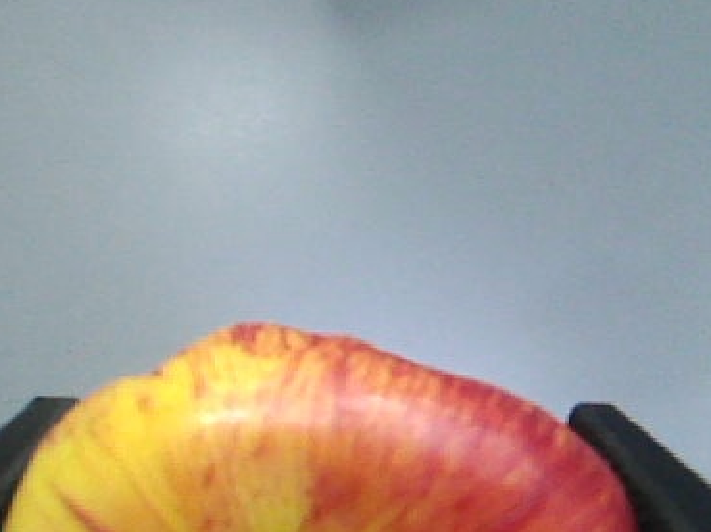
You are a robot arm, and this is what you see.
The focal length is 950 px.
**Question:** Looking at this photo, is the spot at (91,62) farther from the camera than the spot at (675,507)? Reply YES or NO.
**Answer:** YES

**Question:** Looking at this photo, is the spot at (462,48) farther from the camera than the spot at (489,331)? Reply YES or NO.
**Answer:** YES

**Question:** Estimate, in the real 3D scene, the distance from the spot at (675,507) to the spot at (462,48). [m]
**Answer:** ~1.44 m

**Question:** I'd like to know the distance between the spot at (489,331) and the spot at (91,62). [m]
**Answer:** ~0.75 m

